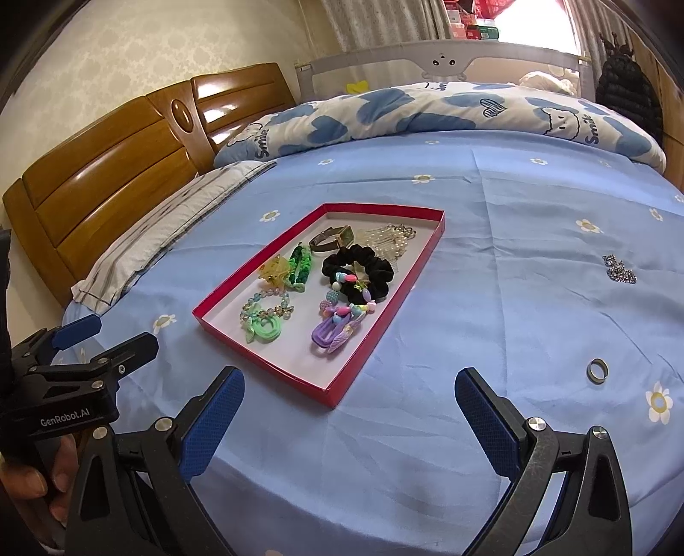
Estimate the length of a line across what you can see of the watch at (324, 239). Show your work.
Real size ≈ 6.7 cm
Endpoints: (309, 243), (353, 234)
Size in pixels = sqrt((353 - 309)^2 + (243 - 234)^2) = 45 px
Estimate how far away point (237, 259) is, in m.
0.408
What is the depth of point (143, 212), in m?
0.767
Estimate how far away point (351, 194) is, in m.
0.493
